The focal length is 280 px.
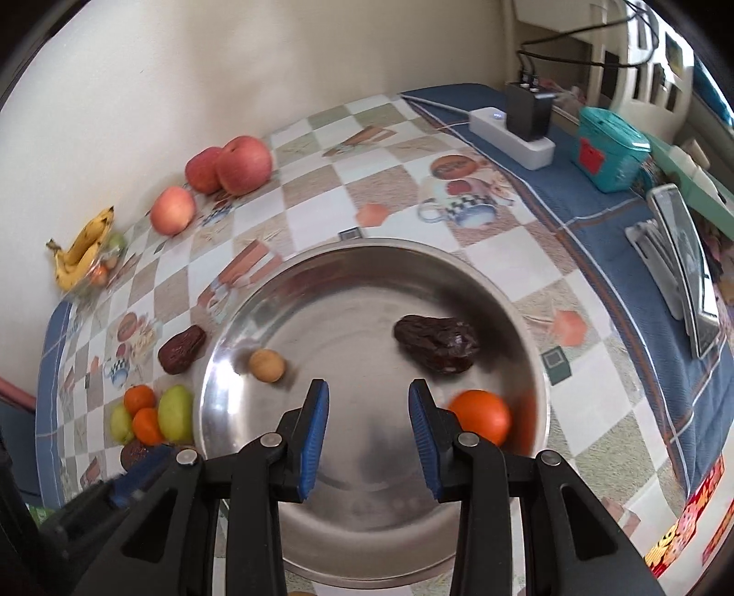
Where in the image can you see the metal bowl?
[458, 274]

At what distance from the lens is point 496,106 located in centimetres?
33.1

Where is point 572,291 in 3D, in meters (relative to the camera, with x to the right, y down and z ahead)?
(0.165, -0.019, 0.181)

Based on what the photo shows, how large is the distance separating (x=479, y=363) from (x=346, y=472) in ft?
0.377

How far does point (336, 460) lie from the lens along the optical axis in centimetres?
17.1

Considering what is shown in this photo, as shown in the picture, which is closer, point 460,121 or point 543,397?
point 543,397

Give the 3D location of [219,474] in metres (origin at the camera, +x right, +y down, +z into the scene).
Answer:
(-0.044, 0.048, 0.066)

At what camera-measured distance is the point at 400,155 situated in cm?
27.9

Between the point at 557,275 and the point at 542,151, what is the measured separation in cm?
16.4

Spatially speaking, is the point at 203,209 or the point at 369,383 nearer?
the point at 369,383

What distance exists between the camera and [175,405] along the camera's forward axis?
17.8cm

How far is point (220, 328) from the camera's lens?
0.199m

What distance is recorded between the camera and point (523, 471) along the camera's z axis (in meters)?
0.064

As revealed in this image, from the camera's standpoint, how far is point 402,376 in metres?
0.188

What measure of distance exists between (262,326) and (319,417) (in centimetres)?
13.6

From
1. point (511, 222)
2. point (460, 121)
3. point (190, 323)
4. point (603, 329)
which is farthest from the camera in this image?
point (460, 121)

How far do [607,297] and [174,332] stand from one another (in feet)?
1.363

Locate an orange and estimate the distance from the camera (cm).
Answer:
[480, 416], 13.6 cm

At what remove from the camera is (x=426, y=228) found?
0.235 metres
